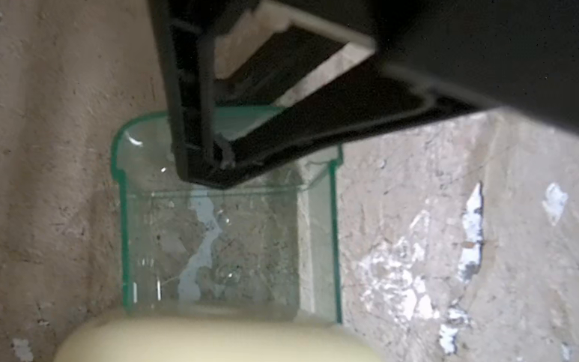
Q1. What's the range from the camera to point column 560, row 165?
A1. 6.4 inches.

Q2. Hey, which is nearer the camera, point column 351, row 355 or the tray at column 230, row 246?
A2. Point column 351, row 355.

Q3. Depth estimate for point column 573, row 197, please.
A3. 6.4 inches.

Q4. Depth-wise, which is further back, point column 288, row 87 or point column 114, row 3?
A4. Point column 114, row 3.

